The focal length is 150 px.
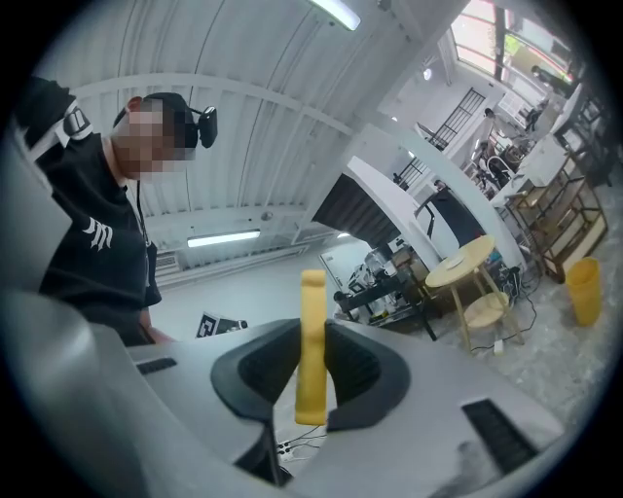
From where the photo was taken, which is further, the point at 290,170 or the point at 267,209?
the point at 267,209

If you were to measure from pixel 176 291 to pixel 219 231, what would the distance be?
161.6 centimetres

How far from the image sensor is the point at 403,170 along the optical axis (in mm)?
5954

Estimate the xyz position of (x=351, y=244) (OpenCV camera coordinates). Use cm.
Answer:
(155.0, -13.7, 562.8)

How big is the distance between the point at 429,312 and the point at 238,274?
3.58 m

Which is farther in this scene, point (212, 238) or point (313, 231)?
point (313, 231)

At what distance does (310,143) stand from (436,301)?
262.6 cm

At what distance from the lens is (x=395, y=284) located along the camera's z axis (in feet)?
4.41

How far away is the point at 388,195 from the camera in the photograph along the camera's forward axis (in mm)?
2313

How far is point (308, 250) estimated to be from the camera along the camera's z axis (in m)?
4.52

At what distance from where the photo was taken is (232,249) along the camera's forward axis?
297.4cm

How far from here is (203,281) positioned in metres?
2.71

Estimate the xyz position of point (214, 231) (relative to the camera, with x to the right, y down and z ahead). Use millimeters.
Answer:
(-1673, -295, 2262)

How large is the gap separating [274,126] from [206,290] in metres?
3.13

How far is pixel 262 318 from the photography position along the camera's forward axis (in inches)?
111.85

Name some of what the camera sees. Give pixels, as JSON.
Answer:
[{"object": "slice", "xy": [312, 335]}, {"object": "round table", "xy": [470, 260]}, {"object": "yellow bin", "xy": [584, 287]}]

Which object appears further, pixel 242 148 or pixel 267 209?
pixel 267 209

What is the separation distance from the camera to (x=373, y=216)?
325.5 cm
